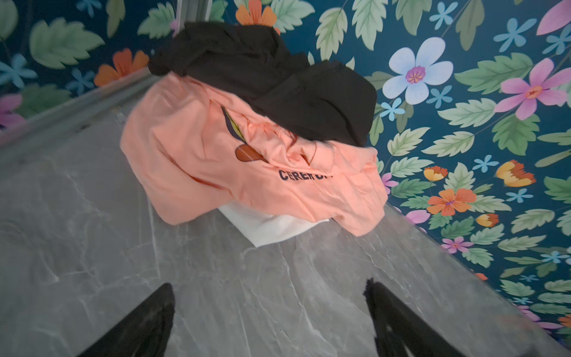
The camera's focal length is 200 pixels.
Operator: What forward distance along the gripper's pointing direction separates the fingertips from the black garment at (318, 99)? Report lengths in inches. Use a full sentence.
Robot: The black garment at (318, 99) lies ahead of the gripper tips, along the gripper axis, by 8.2 in.
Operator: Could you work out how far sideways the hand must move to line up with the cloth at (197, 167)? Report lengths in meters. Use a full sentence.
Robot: The arm's lateral step to align the jaws with the cloth at (197, 167) is 0.081 m left.
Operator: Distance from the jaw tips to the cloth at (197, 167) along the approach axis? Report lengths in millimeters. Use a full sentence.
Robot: The approach depth from the fingertips to the cloth at (197, 167) is about 134 mm.
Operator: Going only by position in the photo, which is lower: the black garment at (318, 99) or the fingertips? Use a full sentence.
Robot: In the photo, the fingertips appear lower than the black garment at (318, 99).
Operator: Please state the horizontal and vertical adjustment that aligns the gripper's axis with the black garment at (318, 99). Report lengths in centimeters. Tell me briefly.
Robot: Move the gripper 5.8 cm right and 5.9 cm up.
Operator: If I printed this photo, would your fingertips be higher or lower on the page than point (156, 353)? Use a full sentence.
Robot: The fingertips are higher in the photo.
